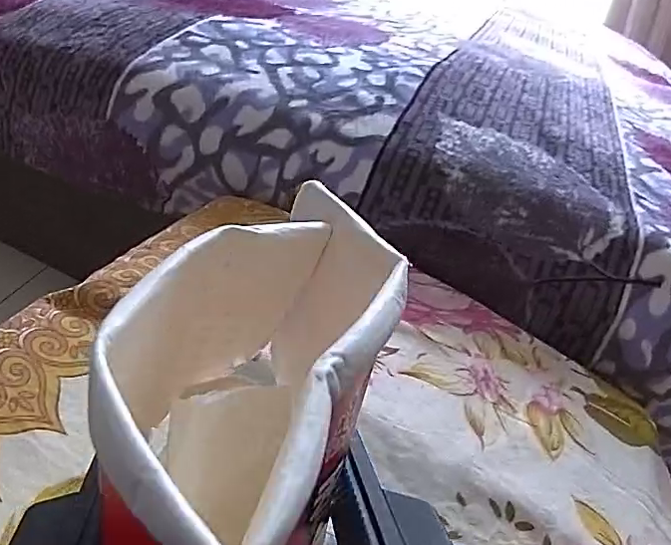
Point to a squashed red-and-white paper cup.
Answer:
(233, 428)

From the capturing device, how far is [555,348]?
0.55m

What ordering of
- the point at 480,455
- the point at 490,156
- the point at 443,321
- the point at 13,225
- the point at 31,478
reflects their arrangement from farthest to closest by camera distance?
the point at 13,225, the point at 490,156, the point at 443,321, the point at 480,455, the point at 31,478

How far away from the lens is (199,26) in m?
0.70

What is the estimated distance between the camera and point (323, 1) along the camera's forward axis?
0.97 metres

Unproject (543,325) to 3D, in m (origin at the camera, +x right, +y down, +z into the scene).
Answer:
(0.193, 0.046, 0.543)

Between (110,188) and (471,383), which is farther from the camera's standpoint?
(110,188)

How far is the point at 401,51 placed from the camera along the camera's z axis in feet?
2.49

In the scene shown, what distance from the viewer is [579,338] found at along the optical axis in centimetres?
53.7

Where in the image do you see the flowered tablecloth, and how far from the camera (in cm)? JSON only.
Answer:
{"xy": [493, 438], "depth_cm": 40.4}

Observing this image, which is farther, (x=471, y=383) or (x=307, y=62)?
(x=307, y=62)

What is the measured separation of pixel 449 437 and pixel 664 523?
20.5 centimetres

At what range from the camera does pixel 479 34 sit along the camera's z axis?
1.01 metres

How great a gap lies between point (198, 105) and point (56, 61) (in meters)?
0.20

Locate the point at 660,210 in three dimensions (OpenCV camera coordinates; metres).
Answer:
(0.352, -0.068, 0.592)

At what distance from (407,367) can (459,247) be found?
0.501ft

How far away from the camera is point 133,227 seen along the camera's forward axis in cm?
67.9

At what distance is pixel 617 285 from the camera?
519 mm

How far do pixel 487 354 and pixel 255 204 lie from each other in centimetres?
25.6
